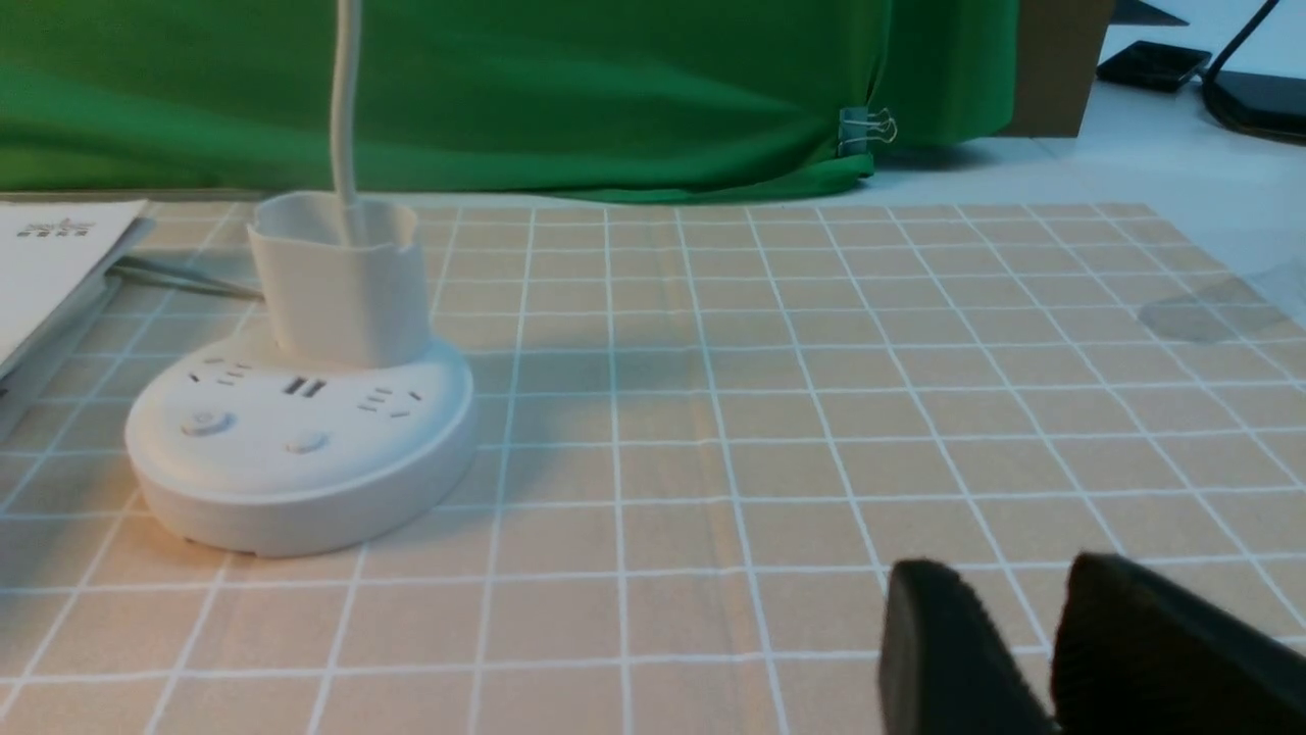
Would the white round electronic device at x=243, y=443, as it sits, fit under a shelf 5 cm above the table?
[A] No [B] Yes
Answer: B
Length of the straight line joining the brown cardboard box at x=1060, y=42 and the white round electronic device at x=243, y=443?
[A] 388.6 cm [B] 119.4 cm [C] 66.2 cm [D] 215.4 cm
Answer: C
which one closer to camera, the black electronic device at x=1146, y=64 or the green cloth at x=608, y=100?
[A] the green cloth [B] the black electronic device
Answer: A
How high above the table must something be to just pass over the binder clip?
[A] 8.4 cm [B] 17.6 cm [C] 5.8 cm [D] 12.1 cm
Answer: C
